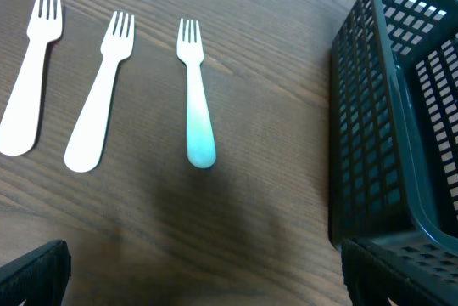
if the hand moves 6 cm straight ahead, does it still fall short of the black basket at pixel (388, 63)
Answer:
Yes.
Tell me the sideways offset of the black basket at pixel (388, 63) relative to the end effector.
Answer:
Right by 12.4 cm.
In gripper-forward terms, how far away is the fork at pixel (86, 144) from the tips?
Answer:
10.8 cm.
Which way should I jog the tool to line it up with the fork at pixel (86, 144), left or right?
Answer:
Left.
